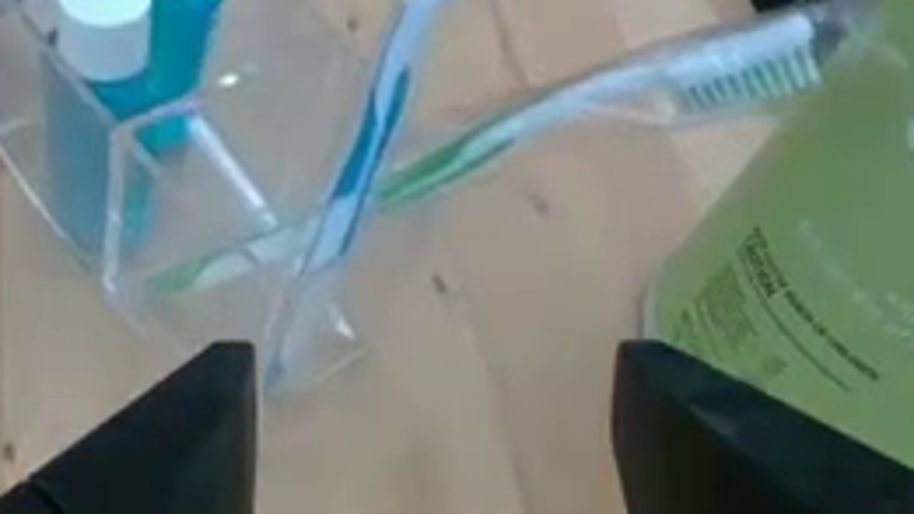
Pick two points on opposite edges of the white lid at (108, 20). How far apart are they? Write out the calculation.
Actual span ≈ 2.2 cm
Opposite edges: (57, 20), (148, 20)
Span in the image = 148 − 57 = 91 px
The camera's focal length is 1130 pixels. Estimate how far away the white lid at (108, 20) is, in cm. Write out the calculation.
Depth = focal length × actual span ÷ span in the image = 1130 × 2.2 ÷ 91 = 27.3 cm
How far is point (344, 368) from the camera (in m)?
0.331
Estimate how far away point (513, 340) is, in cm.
34.8
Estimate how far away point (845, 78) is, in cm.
26.3
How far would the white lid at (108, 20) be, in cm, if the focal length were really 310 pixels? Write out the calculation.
Depth = focal length × actual span ÷ span in the image = 310 × 2.2 ÷ 91 = 7.5 cm
